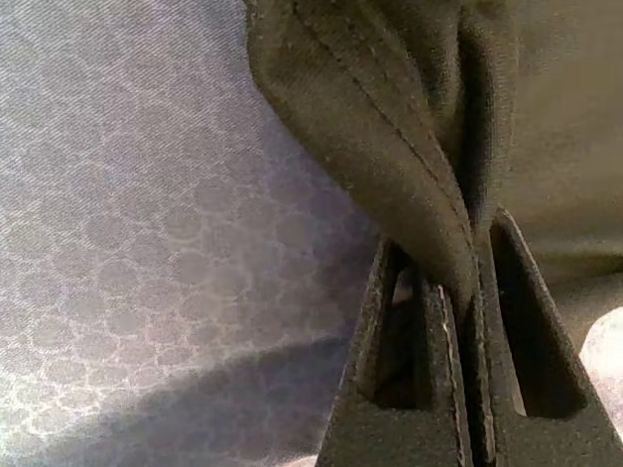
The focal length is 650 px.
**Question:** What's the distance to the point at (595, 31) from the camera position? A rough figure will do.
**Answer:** Roughly 0.14 metres.

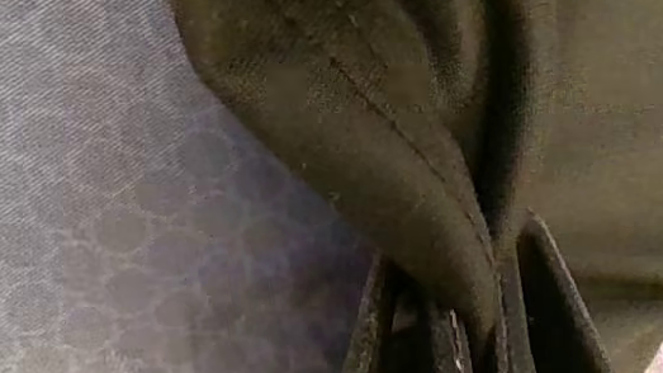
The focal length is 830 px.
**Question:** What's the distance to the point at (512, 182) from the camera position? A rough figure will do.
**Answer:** Roughly 0.12 metres.

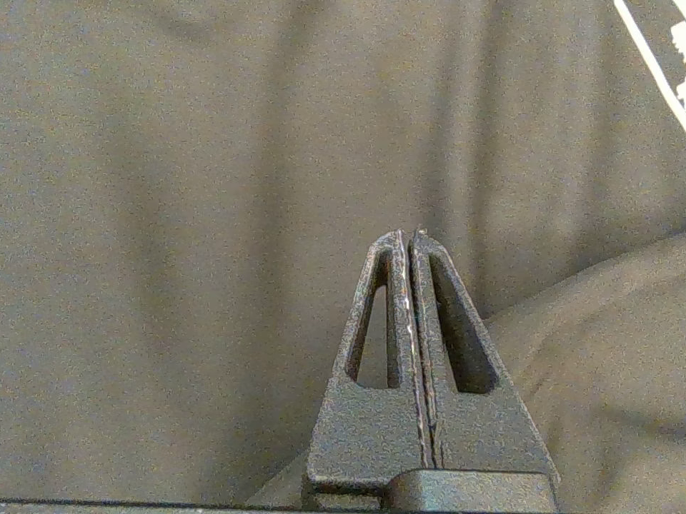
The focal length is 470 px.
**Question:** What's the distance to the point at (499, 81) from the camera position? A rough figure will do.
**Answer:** Roughly 0.19 metres.

